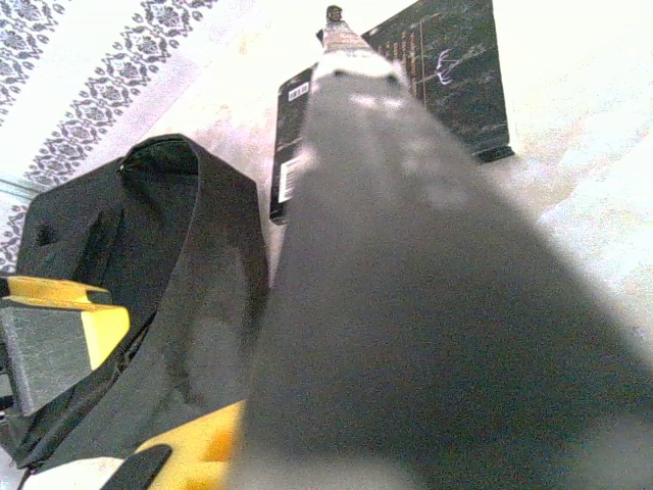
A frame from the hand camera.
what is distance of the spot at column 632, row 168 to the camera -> 20 cm
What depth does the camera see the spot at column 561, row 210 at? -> 21 cm
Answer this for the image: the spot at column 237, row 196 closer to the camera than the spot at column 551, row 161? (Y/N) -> N
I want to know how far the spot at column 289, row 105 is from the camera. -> 38 cm
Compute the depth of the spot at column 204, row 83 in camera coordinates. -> 58 cm
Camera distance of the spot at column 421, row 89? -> 28 cm
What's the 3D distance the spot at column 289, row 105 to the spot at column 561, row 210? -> 26 cm
